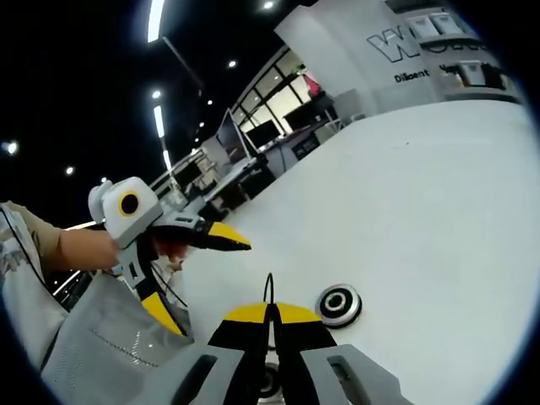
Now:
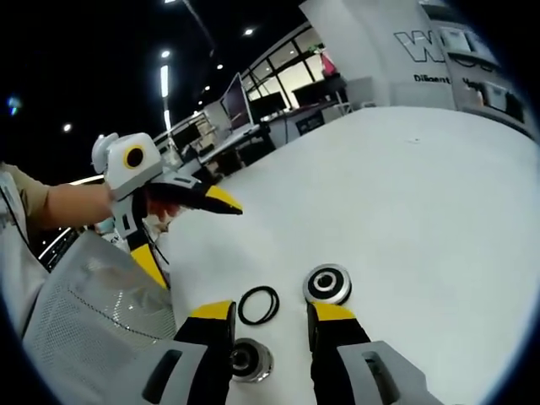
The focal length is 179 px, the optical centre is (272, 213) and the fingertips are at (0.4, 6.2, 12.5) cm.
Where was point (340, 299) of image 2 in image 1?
[351, 316]
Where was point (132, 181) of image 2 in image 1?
[133, 228]
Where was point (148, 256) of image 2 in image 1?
[158, 305]
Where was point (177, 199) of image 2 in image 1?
[182, 240]
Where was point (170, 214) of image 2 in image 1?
[179, 255]
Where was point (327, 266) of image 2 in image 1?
[336, 286]
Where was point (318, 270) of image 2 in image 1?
[328, 291]
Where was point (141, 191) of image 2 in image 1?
[145, 236]
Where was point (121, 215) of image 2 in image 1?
[128, 263]
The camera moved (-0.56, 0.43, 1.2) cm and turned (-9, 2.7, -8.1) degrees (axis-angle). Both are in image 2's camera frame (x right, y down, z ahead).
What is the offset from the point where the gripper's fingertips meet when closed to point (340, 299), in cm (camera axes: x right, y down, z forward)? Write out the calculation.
In image 1: (351, 316)
Lens distortion: too large to triangulate
Depth: about 12.5 cm
Right of the camera: about 5.5 cm
Down from the camera: about 6.9 cm
From the fingertips = (right, down, depth) - fingertips = (5.5, 6.9, 12.5) - (0.4, 6.2, 12.5) = (5.1, 0.7, 0.0) cm
Would the fingertips close on that exact spot? no
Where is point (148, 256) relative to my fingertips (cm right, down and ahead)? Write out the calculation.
In image 1: (158, 305)
Lens distortion: too large to triangulate
Depth: about 13.6 cm
Right of the camera: about -11.7 cm
Down from the camera: about 4.1 cm
From the fingertips = (right, down, depth) - fingertips = (-11.7, 4.1, 13.6) - (0.4, 6.2, 12.5) = (-12.1, -2.1, 1.1) cm
Would the fingertips close on that exact spot? no
